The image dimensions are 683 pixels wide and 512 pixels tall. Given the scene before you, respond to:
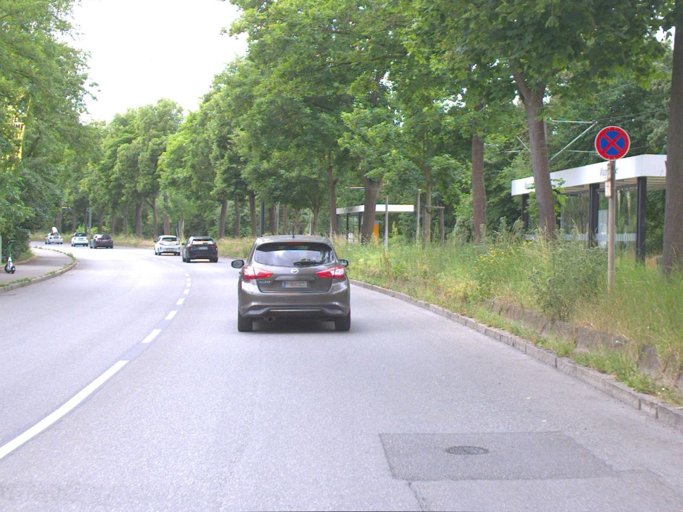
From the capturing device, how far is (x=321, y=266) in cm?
2191

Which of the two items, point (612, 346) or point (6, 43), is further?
point (6, 43)

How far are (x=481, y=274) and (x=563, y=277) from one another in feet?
31.8

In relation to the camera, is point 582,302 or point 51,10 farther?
point 51,10

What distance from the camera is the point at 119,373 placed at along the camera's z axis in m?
16.5

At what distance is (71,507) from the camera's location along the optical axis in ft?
27.8

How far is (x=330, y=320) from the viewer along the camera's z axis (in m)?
21.8

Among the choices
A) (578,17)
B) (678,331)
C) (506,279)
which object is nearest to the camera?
(678,331)

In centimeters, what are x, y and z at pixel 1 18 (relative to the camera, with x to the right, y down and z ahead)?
(-969, -671, 4170)

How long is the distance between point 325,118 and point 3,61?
18.5m

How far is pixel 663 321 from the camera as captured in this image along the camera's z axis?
1478cm

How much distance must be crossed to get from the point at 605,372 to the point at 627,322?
1.58m

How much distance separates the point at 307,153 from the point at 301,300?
39.0 m

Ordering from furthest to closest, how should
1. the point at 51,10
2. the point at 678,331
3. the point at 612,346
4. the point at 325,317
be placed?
the point at 51,10, the point at 325,317, the point at 612,346, the point at 678,331

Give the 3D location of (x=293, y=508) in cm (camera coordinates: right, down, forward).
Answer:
(-27, 144, 841)

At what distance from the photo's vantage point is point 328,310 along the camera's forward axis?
2172cm

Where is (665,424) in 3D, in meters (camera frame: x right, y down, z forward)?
(2.68, 1.38, 12.09)

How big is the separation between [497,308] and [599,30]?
7.58 metres

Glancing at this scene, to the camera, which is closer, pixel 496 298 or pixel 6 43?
pixel 496 298

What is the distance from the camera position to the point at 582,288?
62.7 ft

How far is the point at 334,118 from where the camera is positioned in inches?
2107

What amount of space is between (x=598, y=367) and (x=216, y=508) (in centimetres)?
795

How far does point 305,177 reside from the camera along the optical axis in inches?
2828
